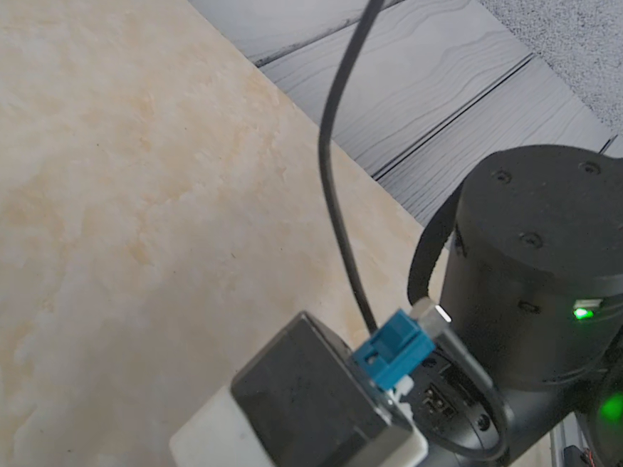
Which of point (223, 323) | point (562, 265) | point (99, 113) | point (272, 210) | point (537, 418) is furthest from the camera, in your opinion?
point (272, 210)

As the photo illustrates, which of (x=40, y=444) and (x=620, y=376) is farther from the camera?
(x=40, y=444)

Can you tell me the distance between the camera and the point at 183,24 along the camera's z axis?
556 millimetres

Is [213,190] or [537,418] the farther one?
[213,190]

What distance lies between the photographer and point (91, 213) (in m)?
0.32

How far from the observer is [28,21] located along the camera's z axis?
0.39 m

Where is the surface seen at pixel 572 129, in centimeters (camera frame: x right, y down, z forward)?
(30.5, -11.5, 61.7)

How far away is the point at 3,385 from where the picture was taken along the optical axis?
0.735 feet

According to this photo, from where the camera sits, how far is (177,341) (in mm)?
306

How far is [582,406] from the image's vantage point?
0.19m

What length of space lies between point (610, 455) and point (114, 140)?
0.36m

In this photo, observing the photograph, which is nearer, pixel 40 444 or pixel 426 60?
pixel 40 444

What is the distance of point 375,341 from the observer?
123 millimetres

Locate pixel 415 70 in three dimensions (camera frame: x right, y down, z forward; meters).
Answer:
(0.124, -0.188, 0.619)

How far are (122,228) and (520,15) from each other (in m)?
0.50

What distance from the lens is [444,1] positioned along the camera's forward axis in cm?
58.6

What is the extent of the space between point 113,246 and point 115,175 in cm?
6.4

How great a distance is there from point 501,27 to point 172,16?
0.38 metres

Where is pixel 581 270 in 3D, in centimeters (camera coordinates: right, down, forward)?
(6.6, 0.9, 12.9)

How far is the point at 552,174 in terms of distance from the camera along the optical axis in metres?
0.15

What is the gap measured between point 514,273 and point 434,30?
529mm

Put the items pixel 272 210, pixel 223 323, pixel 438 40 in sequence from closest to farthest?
pixel 223 323, pixel 272 210, pixel 438 40

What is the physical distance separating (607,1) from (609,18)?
17 millimetres
